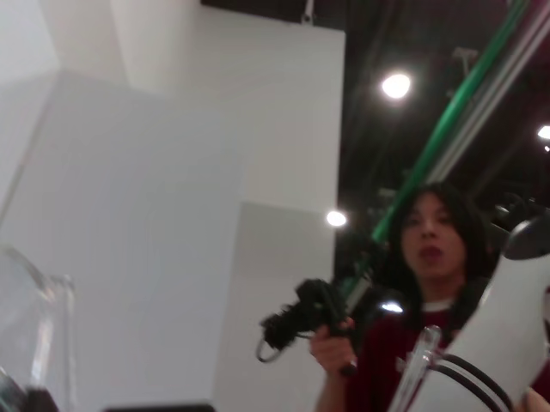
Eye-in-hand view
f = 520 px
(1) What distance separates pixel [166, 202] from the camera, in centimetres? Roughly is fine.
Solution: Depth: 94cm.
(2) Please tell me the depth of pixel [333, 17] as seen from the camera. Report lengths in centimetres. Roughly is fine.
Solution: 294cm or so.
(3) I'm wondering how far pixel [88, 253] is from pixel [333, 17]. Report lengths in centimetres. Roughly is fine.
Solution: Roughly 247cm.
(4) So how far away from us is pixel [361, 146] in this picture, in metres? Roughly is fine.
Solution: 4.62m, roughly.
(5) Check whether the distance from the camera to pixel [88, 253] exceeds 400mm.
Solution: yes
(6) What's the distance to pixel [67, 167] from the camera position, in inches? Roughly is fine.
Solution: Its depth is about 36in.
